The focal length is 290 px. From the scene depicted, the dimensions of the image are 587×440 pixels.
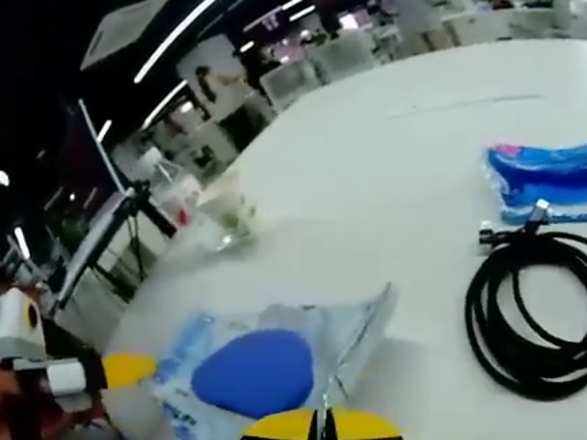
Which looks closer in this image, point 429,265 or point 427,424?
point 427,424

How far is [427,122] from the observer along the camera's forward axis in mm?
378

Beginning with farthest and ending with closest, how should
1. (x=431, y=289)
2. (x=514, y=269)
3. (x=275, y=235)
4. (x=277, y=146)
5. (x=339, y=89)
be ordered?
(x=339, y=89)
(x=277, y=146)
(x=275, y=235)
(x=431, y=289)
(x=514, y=269)

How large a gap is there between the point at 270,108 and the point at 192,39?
219.9cm

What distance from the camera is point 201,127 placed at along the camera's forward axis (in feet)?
11.799

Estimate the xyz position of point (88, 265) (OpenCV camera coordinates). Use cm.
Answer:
(-38.7, 6.4, 43.4)

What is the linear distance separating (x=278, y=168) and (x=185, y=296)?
0.290 m

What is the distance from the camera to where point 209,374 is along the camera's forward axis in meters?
0.162

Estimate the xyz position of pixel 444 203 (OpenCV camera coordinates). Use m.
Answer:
(0.137, -0.020, 0.237)

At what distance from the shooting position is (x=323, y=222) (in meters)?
0.318

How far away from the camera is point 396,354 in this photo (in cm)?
15.9

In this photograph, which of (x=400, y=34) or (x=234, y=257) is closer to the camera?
(x=234, y=257)

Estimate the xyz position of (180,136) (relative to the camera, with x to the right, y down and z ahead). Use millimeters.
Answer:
(-1819, -1393, 4258)

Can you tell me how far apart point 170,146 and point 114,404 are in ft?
15.291

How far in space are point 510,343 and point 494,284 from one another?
0.139 ft

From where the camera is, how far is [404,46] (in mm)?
2284

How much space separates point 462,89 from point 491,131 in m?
0.198

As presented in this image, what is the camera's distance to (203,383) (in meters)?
0.159

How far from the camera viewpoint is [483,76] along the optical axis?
0.430m

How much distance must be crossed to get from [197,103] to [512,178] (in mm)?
4660

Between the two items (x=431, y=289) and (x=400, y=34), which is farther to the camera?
(x=400, y=34)

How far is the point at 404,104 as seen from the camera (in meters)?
0.478

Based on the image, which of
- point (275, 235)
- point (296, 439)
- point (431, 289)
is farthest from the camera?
point (275, 235)
